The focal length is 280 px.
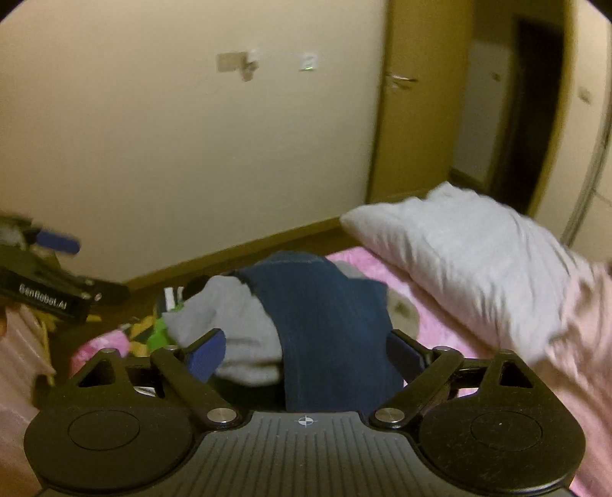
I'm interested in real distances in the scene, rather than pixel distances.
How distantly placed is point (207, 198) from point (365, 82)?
1075mm

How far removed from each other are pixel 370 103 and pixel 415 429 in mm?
1712

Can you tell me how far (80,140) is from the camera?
2.767ft

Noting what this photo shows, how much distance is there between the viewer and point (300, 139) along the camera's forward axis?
1.37 meters

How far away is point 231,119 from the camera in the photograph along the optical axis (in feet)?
3.79

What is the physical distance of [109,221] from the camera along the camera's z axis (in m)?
1.11

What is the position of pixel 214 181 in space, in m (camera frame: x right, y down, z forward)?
(-0.399, -0.389, 1.288)

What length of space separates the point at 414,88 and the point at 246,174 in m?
1.20

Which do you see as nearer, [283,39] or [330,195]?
[283,39]

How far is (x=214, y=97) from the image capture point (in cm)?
106.1

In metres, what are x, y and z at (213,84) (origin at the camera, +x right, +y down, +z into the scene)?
(-0.366, -0.772, 1.026)

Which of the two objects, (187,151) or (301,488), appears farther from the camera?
(187,151)

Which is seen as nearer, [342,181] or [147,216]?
[147,216]

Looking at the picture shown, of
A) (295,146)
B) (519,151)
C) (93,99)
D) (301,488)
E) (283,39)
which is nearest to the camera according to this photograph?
(301,488)

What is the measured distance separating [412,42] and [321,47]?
2.117 feet

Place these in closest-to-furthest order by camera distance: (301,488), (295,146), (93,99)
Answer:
(301,488) < (93,99) < (295,146)

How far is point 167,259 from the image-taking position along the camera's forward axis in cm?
137.9

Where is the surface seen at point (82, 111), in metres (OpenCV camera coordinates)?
(-0.874, -0.614, 0.782)

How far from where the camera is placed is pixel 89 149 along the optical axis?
89.0 cm

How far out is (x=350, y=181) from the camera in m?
1.67

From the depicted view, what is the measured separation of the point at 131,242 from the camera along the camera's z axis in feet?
4.02

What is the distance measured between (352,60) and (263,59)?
50.4 centimetres

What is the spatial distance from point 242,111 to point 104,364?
1323 mm
